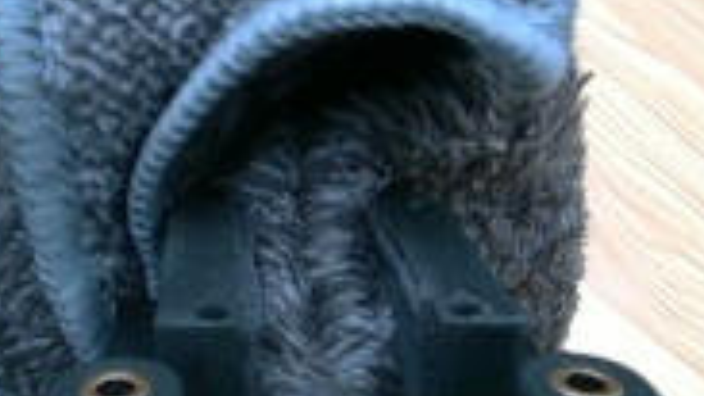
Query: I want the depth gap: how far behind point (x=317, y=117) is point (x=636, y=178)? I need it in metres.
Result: 0.220 m.
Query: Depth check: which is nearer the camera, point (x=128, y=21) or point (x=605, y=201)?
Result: Point (x=128, y=21).
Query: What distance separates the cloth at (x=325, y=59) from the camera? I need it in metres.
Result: 0.094 m.
